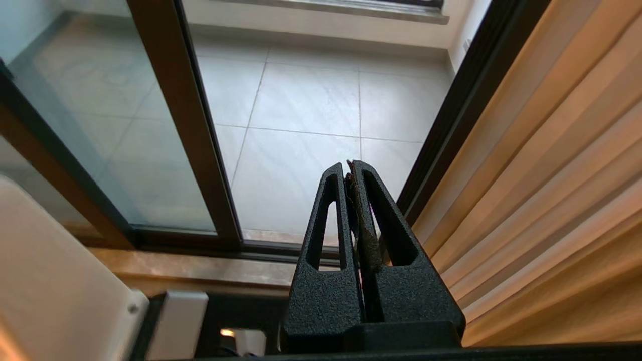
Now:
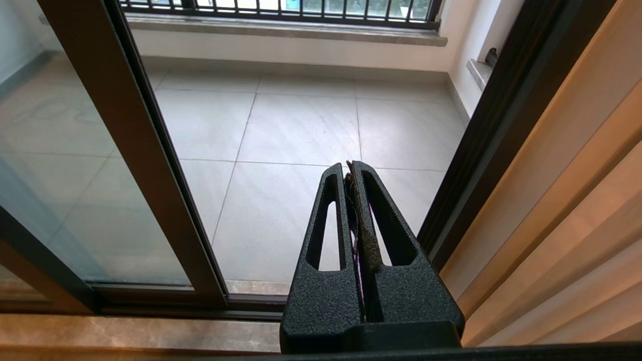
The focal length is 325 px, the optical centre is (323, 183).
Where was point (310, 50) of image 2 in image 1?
[318, 22]
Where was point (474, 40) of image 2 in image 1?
[472, 23]
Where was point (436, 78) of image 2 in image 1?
[435, 54]
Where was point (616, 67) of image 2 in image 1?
[512, 96]
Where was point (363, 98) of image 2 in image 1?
[366, 71]
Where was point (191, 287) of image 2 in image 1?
[215, 232]
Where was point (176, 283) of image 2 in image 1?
[201, 229]
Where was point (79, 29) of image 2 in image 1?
[161, 44]
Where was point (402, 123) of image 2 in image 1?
[399, 97]
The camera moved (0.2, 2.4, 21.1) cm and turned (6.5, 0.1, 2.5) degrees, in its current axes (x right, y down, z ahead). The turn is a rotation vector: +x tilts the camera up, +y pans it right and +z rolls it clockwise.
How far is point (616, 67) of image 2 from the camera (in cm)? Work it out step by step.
Same point in image 1: (512, 96)
Lens distortion: small
With the camera's turn undone = (512, 96) rotated by (-6.5, -0.1, -2.5) degrees = (504, 127)
Disparity in x = 504 - 616 = -112 px
Pixels from centre = 504 - 323 = 181 px
Depth = (focal length · move right - pixels from centre · move ahead) / disparity = (325 · 0.2 - 181 · 21.1) / (-112) = (65 - 3819.1) / (-112) = -3754.1 / (-112) = 33.5 cm
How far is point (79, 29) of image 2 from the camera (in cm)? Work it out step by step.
Same point in image 1: (161, 44)
Lens distortion: small
With the camera's turn undone = (161, 44) rotated by (-6.5, -0.1, -2.5) degrees = (162, 92)
Disparity in x = 162 - 79 = 83 px
Pixels from centre = 162 - 323 = -161 px
Depth = (focal length · move right - pixels from centre · move ahead) / disparity = (325 · 0.2 - (-161) · 21.1) / 83 = (65 - (-3397.1)) / 83 = 3462.1 / 83 = 41.7 cm
